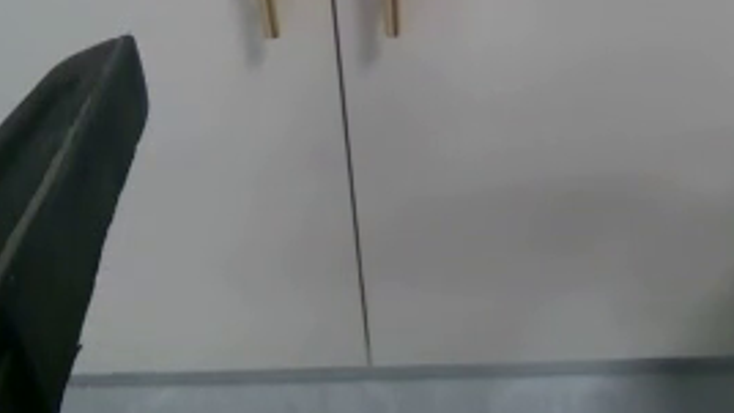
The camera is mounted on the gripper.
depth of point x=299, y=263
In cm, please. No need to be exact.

Somewhere near 80 centimeters.

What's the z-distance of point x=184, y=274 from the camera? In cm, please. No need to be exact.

Somewhere near 80 centimeters.

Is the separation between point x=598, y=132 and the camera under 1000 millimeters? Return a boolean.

true

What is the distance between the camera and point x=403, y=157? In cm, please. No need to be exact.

70 centimeters.

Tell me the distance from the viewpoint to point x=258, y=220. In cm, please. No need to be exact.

Approximately 75 centimeters.

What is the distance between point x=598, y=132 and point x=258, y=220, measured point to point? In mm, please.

approx 286 millimeters

